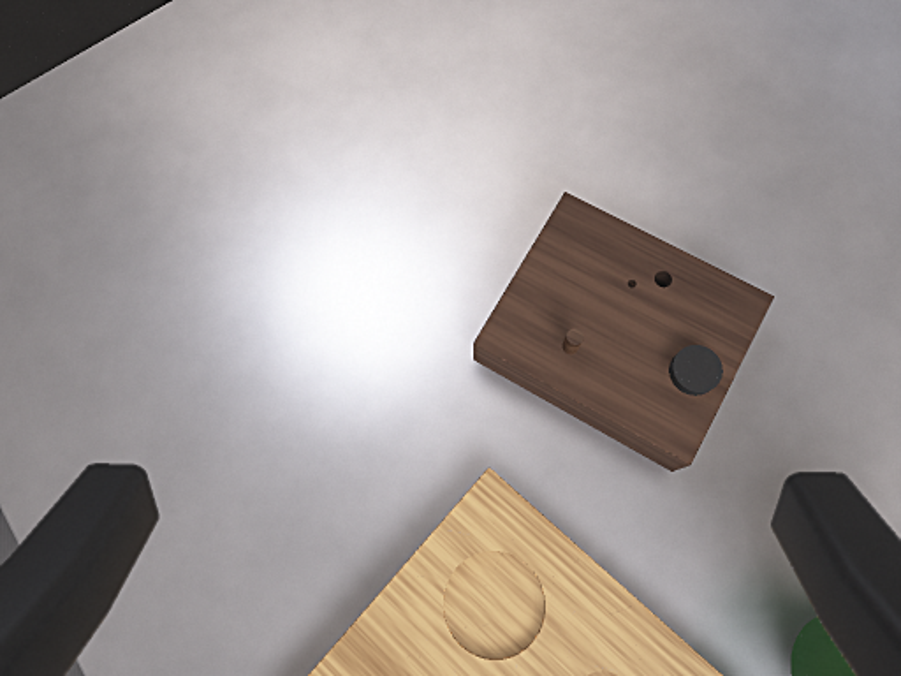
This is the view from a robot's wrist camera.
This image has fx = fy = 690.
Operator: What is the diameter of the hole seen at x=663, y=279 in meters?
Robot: 0.01 m.
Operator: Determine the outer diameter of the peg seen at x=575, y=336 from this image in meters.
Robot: 0.01 m.
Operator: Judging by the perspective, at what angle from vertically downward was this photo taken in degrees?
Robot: 16 degrees.
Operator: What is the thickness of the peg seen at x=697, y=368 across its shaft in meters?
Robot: 0.03 m.
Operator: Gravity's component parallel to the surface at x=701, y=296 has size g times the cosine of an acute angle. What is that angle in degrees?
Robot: 90 degrees.
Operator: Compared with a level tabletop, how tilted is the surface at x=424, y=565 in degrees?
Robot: 0 degrees.
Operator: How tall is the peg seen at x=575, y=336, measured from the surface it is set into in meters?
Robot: 0.02 m.
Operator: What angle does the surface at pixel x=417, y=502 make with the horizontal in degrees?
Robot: 0 degrees.
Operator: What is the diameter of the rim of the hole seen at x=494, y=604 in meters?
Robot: 0.05 m.
